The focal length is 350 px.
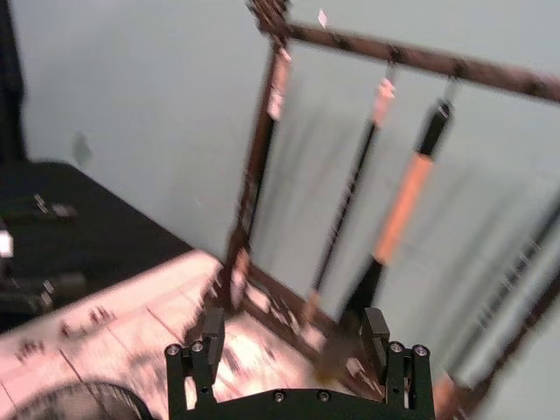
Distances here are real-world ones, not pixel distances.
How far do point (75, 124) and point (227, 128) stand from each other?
17.54 inches

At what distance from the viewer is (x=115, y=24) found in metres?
0.607

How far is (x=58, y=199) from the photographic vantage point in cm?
64.0

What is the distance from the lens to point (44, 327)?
1.294ft

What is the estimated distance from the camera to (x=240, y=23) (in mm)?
457

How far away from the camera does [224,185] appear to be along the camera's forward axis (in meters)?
0.529

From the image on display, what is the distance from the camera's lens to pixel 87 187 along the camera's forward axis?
694mm

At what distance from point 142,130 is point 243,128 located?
0.240 meters

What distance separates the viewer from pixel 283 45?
301 millimetres

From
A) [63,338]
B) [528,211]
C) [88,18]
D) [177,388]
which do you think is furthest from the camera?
[88,18]

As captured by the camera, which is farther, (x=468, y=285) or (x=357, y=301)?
(x=468, y=285)

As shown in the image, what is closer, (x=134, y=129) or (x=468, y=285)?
(x=468, y=285)

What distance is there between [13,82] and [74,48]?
20.0cm

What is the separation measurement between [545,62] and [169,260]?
1.708 ft

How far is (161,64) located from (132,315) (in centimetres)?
39.3

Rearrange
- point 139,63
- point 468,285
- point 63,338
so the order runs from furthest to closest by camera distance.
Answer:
point 139,63 → point 63,338 → point 468,285

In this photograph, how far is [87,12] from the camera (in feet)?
2.130

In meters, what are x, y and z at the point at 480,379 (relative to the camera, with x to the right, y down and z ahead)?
(0.169, 0.141, 0.284)

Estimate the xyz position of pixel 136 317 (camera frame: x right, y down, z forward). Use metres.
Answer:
(-0.179, 0.136, 0.436)

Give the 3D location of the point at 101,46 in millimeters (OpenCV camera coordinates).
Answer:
(-331, -308, 643)

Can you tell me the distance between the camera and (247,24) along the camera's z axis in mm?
451

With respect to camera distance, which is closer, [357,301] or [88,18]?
[357,301]

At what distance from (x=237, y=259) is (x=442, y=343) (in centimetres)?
24.0
